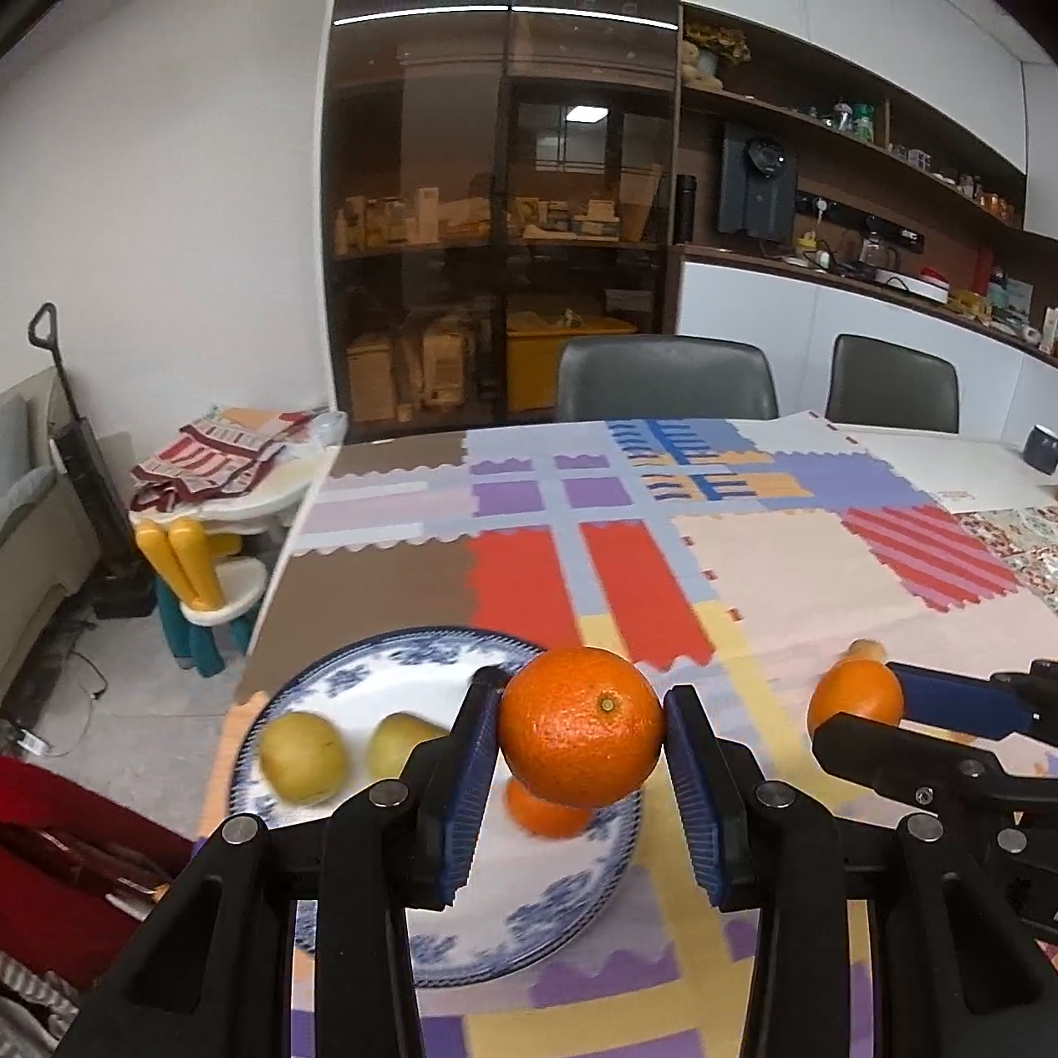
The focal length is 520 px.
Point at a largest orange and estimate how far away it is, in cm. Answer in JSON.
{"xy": [579, 718], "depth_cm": 10.5}
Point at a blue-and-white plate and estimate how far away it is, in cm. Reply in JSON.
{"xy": [533, 892], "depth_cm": 19.4}
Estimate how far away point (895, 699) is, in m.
0.132
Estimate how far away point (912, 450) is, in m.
0.706
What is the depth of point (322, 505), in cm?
47.7
